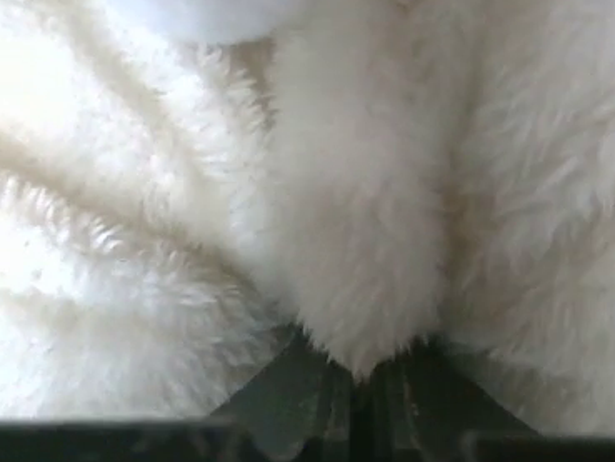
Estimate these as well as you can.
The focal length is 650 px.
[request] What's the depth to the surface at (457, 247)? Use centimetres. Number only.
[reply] 10.3
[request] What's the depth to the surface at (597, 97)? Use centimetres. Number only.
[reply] 9.2
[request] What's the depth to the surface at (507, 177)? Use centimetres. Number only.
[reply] 9.7
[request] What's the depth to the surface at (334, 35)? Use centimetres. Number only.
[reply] 10.1
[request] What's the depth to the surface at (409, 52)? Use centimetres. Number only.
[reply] 10.0
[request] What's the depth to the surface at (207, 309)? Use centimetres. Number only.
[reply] 11.1
